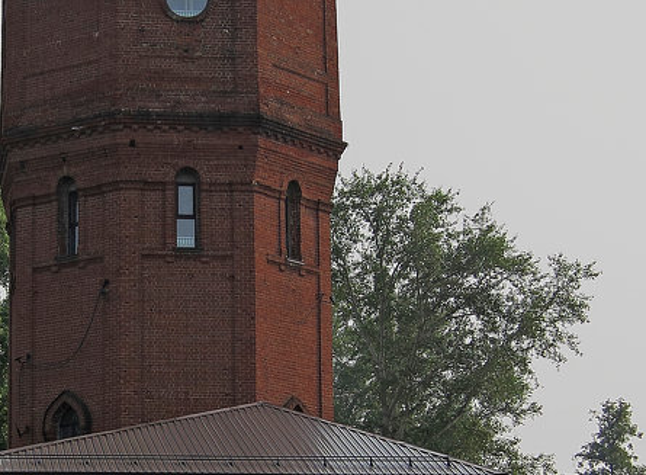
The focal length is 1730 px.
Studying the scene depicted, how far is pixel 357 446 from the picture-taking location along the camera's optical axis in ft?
89.9

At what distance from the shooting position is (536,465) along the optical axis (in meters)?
50.9

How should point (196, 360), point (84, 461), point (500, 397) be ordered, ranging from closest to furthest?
point (84, 461)
point (196, 360)
point (500, 397)

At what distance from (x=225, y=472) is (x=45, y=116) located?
33.9ft

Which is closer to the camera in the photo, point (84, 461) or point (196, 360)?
point (84, 461)

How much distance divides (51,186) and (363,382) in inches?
811

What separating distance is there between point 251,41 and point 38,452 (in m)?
10.6

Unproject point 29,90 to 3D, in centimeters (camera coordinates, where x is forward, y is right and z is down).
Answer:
(3372, -572, -286)

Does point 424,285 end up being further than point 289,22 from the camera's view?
Yes

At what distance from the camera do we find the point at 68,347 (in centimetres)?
3220

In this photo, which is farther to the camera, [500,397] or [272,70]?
[500,397]

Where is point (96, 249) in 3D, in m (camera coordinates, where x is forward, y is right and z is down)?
(32.40, -4.25, 0.22)

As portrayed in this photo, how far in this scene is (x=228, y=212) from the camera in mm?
32516

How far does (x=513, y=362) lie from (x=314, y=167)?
17.8 meters

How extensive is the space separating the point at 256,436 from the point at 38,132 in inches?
351

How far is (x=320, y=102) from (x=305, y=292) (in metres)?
3.87

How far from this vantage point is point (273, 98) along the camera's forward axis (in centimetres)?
3333

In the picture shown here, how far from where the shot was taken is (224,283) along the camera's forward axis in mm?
32130

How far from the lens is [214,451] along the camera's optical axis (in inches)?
1043

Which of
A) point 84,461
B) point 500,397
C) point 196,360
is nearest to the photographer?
point 84,461

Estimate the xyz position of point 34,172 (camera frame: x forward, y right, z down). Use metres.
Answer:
(33.46, -5.60, -1.27)

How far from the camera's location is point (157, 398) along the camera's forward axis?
31.2 metres

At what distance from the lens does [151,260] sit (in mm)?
32154
